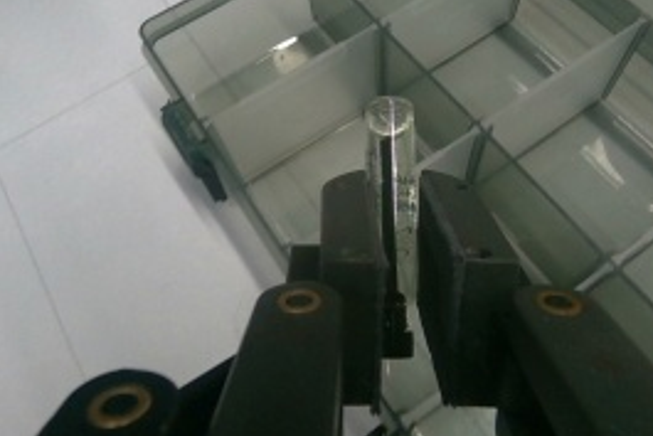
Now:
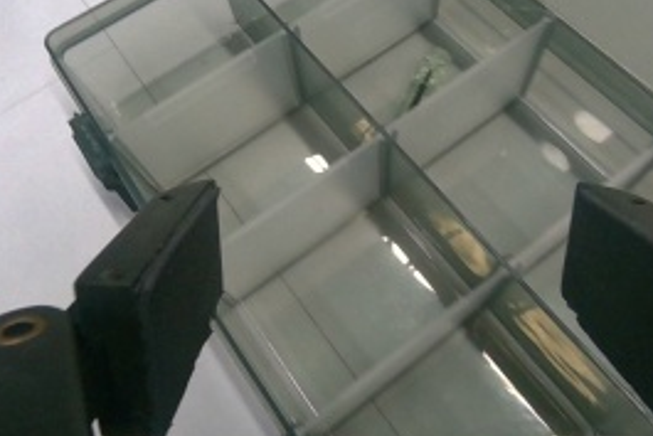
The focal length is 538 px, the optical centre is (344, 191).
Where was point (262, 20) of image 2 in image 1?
[341, 18]
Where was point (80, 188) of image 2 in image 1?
[159, 177]
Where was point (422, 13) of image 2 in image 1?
[501, 14]
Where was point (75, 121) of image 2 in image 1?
[166, 108]
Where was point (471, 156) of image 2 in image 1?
[552, 157]
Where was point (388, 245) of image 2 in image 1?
hidden
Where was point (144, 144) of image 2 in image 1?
[234, 132]
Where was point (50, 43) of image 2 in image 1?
[144, 31]
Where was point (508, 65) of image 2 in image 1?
[599, 65]
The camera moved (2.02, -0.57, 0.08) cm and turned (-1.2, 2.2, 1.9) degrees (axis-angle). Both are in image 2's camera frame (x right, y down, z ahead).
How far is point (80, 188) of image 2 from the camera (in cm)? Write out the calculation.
In image 1: (159, 177)
Lens distortion: small
With the camera's turn undone = (159, 177) rotated by (1.2, -2.2, -1.9) degrees = (135, 172)
Disparity in x = 135 - 80 = 55 px
Pixels from centre = 135 - 344 = -209 px
Depth = (focal length · move right - pixels from centre · move ahead) / disparity = (538 · 2.02 - (-209) · 0.08) / 55 = (1086.76 - (-16.72)) / 55 = 1103.48 / 55 = 20.1 cm
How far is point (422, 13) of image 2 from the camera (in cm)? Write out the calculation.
In image 1: (501, 14)
Lens distortion: small
With the camera's turn undone = (501, 14) rotated by (1.2, -2.2, -1.9) degrees = (474, -1)
Disparity in x = 474 - 422 = 52 px
Pixels from centre = 474 - 344 = 130 px
Depth = (focal length · move right - pixels from centre · move ahead) / disparity = (538 · 2.02 - 130 · 0.08) / 52 = (1086.76 - 10.4) / 52 = 1076.36 / 52 = 20.7 cm
